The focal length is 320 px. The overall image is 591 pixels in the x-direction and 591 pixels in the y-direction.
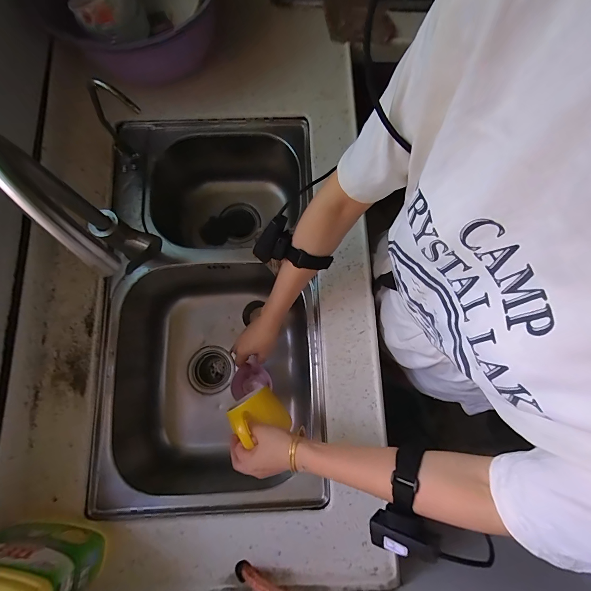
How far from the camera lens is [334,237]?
43.7cm

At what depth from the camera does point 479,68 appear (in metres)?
0.202

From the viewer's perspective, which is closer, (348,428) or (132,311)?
(348,428)

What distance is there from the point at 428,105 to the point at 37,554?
63.2 centimetres

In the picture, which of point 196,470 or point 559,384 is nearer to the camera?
point 559,384

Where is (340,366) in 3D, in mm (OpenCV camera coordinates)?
(78, 123, 550)

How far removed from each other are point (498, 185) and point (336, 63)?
618 millimetres

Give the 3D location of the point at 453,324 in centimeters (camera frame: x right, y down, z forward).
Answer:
(14.8, 2.7, 29.7)

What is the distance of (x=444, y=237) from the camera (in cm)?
26.1

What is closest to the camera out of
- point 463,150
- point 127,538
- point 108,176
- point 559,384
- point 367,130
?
point 559,384

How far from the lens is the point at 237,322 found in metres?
0.764

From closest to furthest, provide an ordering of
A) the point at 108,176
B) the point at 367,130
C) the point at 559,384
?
the point at 559,384 → the point at 367,130 → the point at 108,176

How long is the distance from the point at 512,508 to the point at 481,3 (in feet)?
1.211

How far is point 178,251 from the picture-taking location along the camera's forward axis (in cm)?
60.1

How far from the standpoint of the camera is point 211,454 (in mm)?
659

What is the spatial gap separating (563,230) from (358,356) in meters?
0.395

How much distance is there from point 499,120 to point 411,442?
1.075 meters

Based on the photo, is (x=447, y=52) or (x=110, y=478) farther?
(x=110, y=478)

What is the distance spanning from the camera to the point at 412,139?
27.5cm

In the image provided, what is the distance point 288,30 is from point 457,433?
1217 mm

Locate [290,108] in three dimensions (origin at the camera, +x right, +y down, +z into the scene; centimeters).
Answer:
(-1.1, -38.7, 65.3)

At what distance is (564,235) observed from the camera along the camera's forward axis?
0.622 feet

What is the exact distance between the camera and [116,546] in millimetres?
477
